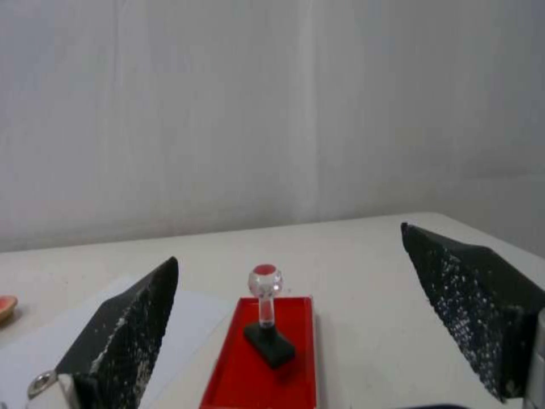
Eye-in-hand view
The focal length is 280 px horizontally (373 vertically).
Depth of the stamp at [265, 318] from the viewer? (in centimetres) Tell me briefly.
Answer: Depth: 24.7 centimeters.
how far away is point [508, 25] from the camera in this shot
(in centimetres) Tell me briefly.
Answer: About 57.0 centimeters.
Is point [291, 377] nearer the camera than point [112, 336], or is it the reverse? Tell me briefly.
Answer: point [112, 336]
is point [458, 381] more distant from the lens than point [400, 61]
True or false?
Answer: false
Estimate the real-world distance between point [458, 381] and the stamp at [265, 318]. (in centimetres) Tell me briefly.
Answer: Estimated: 16.8 centimeters.
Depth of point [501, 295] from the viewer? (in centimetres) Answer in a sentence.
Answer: That's 7.2 centimeters.
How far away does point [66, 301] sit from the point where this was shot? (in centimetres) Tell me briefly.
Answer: About 37.4 centimeters from the camera.
